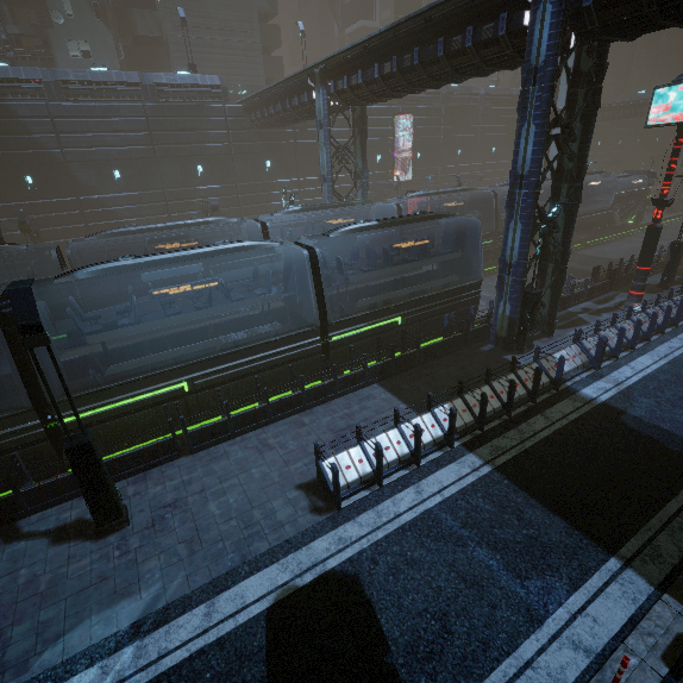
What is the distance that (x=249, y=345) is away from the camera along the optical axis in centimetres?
1219

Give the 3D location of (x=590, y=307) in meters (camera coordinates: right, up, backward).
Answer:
(12.30, 1.69, -18.95)

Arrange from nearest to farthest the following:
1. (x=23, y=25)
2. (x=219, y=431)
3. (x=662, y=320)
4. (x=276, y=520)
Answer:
(x=276, y=520), (x=219, y=431), (x=662, y=320), (x=23, y=25)

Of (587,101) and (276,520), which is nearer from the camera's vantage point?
(276,520)

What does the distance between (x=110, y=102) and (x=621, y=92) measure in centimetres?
9358

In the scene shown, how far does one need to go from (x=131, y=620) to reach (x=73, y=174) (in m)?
30.7

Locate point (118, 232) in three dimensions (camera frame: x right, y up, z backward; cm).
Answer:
(-940, 459, -1579)

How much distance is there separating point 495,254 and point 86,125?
30.5 m

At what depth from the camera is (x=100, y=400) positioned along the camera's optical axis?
10.5m

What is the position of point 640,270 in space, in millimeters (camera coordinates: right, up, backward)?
(13822, 3287, -17728)

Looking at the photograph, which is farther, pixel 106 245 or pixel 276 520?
pixel 106 245

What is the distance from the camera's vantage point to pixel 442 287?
1732 centimetres

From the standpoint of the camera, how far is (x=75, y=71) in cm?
2570

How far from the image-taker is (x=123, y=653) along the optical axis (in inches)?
256

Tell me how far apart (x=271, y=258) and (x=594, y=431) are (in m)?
14.9

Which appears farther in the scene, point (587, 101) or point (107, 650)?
point (587, 101)

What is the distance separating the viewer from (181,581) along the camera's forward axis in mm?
7574

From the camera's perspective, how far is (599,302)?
1945 cm

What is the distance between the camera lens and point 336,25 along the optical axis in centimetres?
5711

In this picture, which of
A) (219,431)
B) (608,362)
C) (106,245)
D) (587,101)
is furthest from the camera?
(106,245)

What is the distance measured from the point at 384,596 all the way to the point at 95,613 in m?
5.36

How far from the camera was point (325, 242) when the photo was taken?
2011 cm

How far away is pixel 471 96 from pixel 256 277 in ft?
142
